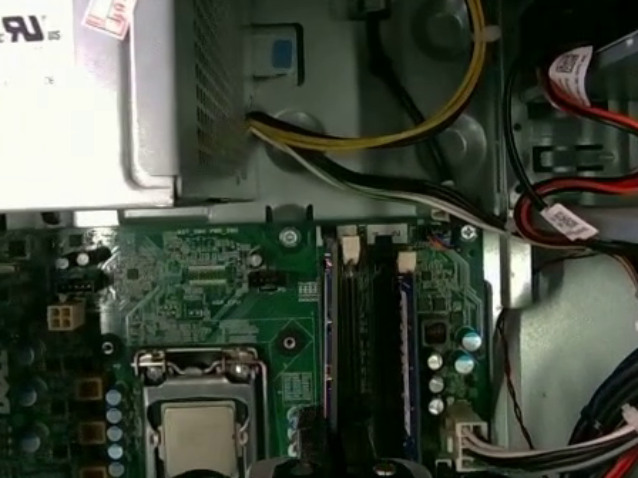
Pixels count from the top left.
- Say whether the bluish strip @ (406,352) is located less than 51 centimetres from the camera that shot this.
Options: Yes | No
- Yes
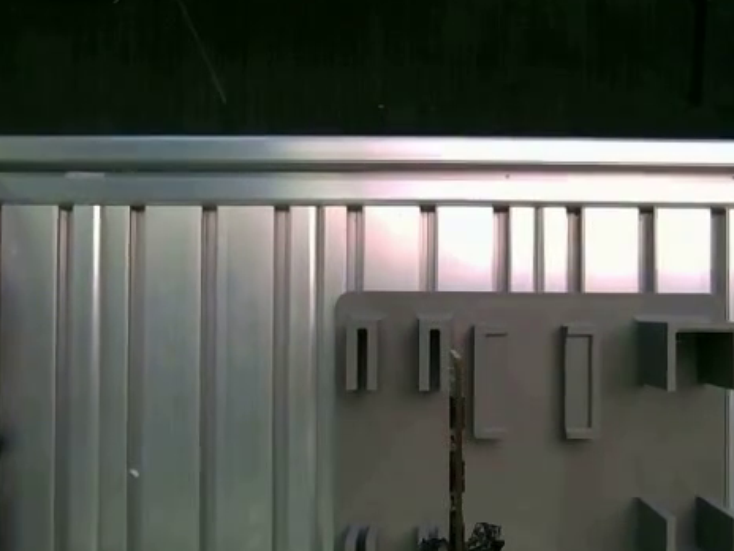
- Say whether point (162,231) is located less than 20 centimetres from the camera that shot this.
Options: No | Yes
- No
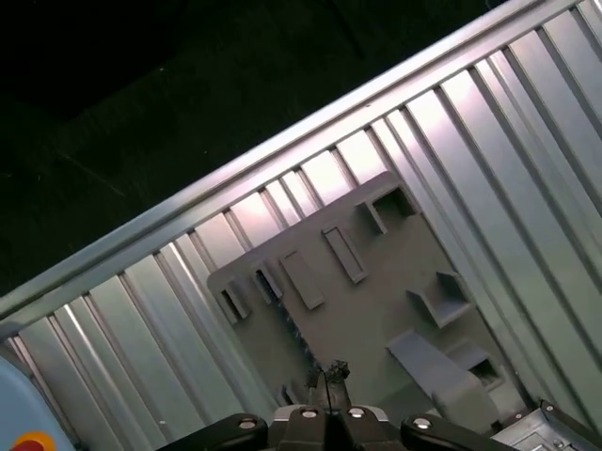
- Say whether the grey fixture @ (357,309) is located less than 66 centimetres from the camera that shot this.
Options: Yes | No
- Yes
